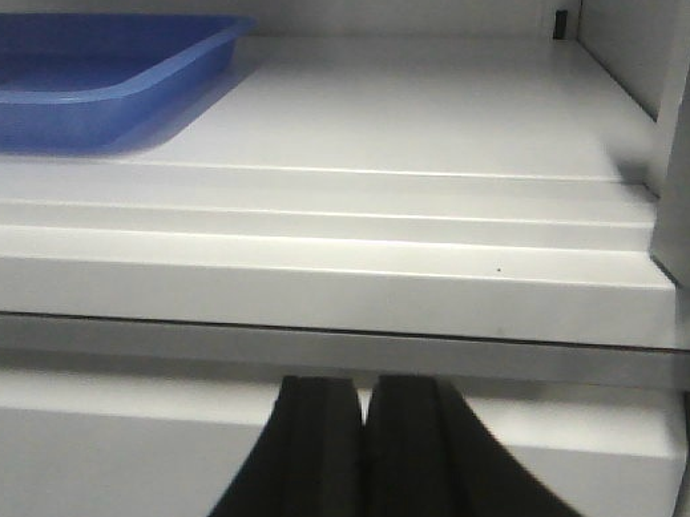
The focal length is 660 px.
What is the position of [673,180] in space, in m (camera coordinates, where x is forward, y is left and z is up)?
(0.205, -0.104, 0.025)

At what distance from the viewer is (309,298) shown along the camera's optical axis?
21.9 cm

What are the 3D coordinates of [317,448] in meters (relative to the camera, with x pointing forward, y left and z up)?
(0.090, 0.004, -0.026)

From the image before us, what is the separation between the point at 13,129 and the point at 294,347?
184 millimetres

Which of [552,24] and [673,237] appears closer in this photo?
[673,237]

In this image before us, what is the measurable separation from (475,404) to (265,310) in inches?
3.33

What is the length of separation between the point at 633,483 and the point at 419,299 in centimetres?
10.8

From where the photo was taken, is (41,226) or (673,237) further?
(41,226)

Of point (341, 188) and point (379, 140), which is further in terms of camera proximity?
point (379, 140)

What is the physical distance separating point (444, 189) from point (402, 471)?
0.641ft

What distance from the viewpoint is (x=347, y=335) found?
0.224 m

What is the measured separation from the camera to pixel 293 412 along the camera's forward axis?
10.0cm

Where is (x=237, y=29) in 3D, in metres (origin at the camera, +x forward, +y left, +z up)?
(0.454, 0.074, 0.158)

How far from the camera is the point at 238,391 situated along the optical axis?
24.9cm

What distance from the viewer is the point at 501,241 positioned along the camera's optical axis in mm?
229

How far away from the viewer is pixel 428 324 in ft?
0.714

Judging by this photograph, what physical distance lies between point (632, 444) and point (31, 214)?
238 mm

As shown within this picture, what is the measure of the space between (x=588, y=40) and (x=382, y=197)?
0.355m

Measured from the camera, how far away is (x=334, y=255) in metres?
0.222

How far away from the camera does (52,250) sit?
0.760 feet

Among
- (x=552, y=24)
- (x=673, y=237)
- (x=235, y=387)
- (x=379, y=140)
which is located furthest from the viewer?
(x=552, y=24)

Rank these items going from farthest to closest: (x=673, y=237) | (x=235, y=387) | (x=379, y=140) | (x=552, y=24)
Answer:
(x=552, y=24) > (x=379, y=140) > (x=235, y=387) > (x=673, y=237)

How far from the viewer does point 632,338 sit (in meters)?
0.210
